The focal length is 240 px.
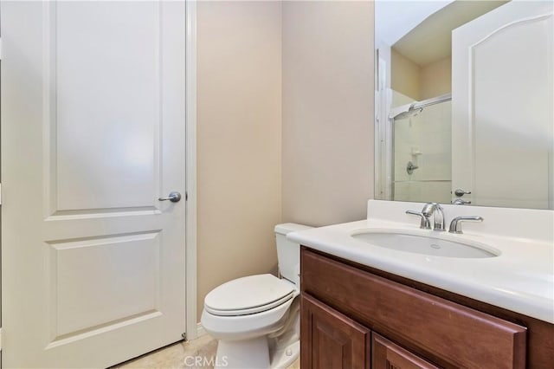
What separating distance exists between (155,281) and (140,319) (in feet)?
0.67

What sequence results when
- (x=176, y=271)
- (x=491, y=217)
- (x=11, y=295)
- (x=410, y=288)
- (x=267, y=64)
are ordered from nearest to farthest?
(x=410, y=288)
(x=491, y=217)
(x=11, y=295)
(x=176, y=271)
(x=267, y=64)

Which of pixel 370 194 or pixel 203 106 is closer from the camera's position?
pixel 370 194

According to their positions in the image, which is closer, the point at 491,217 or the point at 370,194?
the point at 491,217

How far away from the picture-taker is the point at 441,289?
0.49 m

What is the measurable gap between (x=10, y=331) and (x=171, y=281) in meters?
0.66

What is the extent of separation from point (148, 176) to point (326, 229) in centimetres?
103

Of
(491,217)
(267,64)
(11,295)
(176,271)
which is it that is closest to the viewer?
(491,217)

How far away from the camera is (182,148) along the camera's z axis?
1.45m

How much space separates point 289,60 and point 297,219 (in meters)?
1.14

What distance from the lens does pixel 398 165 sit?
3.77 ft

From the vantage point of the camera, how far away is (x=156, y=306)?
54.2 inches

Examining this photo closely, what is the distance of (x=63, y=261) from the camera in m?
1.15

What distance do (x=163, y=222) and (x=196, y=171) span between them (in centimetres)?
35

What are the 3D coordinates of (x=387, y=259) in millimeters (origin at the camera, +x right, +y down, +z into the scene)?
(260, 177, 573)

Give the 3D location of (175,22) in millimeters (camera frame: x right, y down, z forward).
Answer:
(-594, -947, 1418)

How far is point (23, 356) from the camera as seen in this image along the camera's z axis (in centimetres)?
108

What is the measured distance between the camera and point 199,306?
151cm

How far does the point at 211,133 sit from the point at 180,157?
0.81 feet

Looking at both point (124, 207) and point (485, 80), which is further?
point (124, 207)

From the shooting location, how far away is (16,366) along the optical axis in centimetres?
106

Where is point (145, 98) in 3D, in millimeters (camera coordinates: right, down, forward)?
(-731, -480, 1354)

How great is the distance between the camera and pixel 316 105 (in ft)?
5.05
